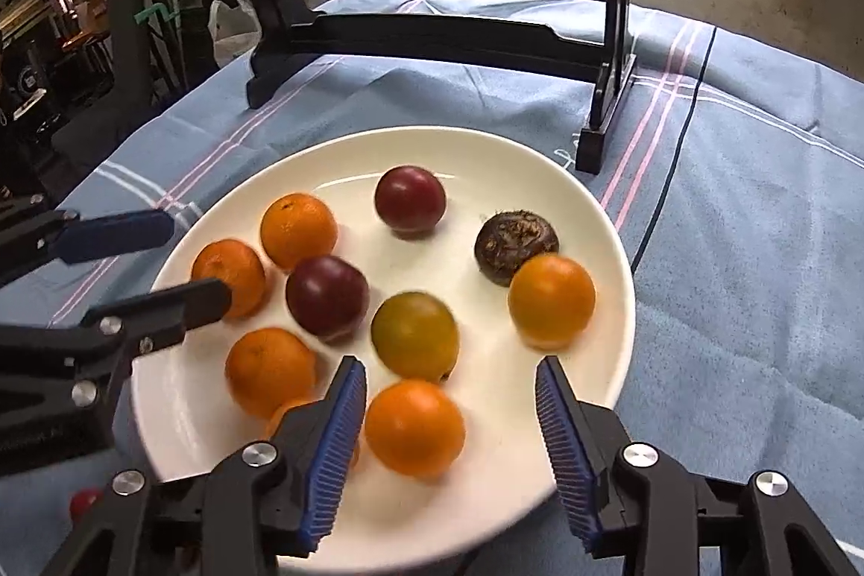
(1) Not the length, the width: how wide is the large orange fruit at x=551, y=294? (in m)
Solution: 0.039 m
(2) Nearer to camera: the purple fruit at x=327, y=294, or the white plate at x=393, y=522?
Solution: the white plate
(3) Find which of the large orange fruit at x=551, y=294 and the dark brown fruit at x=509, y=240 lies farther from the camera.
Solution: the dark brown fruit
